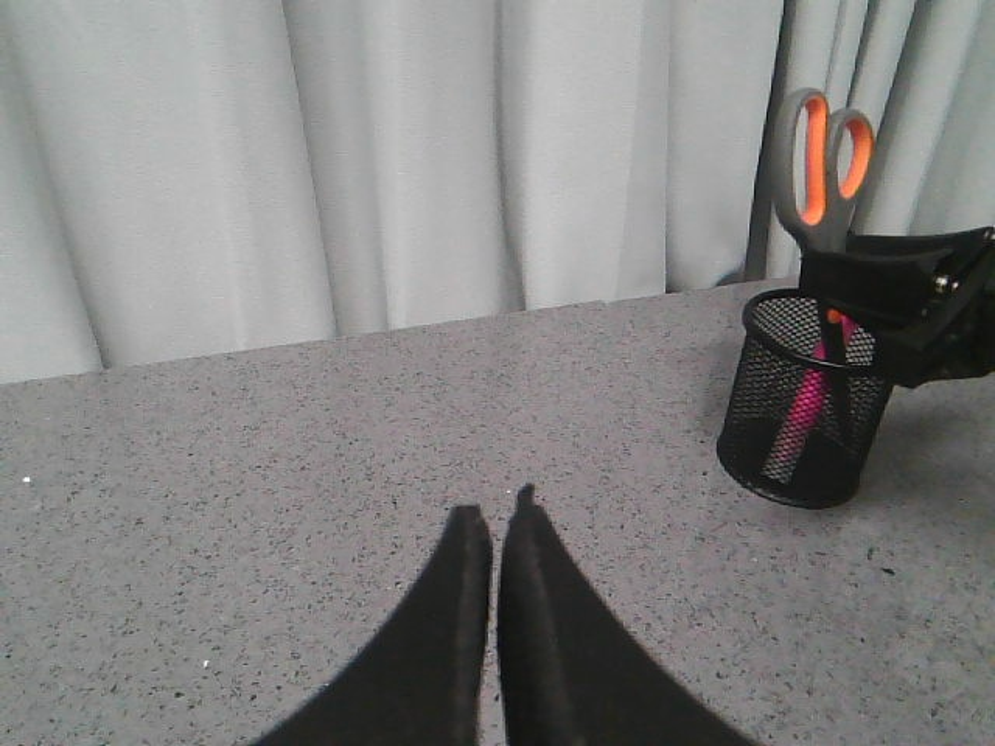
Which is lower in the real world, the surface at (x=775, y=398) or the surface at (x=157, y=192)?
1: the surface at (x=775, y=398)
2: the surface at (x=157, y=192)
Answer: 1: the surface at (x=775, y=398)
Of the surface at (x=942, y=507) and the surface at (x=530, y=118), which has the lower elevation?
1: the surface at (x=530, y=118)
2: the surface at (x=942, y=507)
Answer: 2: the surface at (x=942, y=507)
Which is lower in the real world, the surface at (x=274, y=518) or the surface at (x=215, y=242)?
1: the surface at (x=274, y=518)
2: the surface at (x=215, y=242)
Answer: 1: the surface at (x=274, y=518)
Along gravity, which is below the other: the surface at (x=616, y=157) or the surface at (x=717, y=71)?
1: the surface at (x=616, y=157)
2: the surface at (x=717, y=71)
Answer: 1: the surface at (x=616, y=157)
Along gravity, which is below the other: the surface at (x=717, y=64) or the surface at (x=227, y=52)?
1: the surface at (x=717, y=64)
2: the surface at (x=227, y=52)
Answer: 1: the surface at (x=717, y=64)
